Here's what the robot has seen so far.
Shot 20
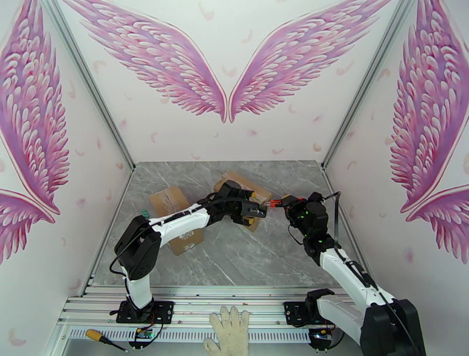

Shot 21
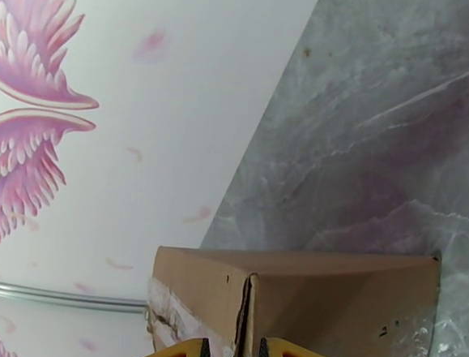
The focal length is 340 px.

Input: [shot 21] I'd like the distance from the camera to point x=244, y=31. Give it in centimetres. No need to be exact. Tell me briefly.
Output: Roughly 45 cm.
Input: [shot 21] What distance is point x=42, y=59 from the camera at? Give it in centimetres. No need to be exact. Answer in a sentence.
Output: The camera is 42 cm from point x=42, y=59.
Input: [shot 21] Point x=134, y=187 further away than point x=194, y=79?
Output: Yep
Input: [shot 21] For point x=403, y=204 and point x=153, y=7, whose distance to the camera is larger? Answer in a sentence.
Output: The more distant is point x=153, y=7.
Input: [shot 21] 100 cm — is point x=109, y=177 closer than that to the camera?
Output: Yep
